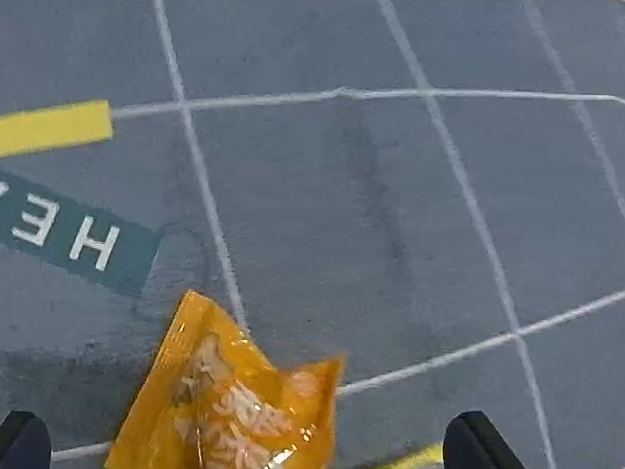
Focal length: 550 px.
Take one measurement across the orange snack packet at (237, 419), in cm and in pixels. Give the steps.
Physical size ≈ 6.6 cm
Opposite edges: (148, 378), (329, 461)
Apparent size = √((329 − 148)² + (461 − 378)²) = 199 px
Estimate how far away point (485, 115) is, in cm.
26.2
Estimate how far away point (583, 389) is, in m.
0.230
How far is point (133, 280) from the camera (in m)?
0.195
